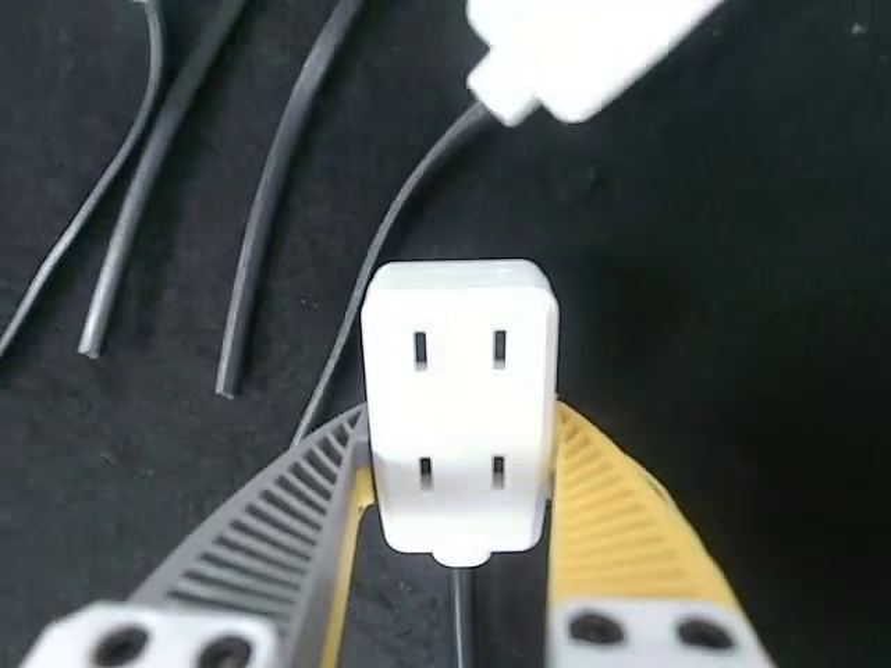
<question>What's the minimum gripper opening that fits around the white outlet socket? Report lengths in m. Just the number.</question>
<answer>0.032</answer>
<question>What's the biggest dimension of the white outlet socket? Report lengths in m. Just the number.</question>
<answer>0.057</answer>
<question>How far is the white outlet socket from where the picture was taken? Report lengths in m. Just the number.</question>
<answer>0.108</answer>
